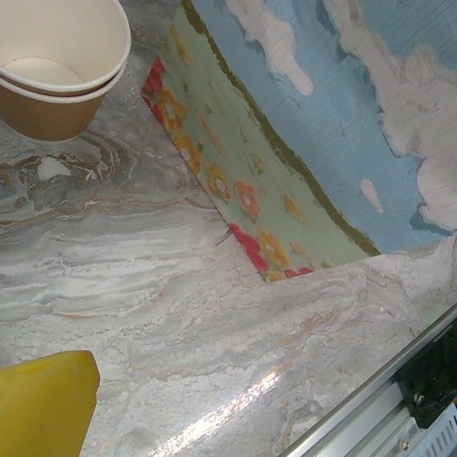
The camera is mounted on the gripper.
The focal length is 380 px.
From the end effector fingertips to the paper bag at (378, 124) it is 0.14 m.
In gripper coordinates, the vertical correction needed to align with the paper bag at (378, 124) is 0.04 m up.
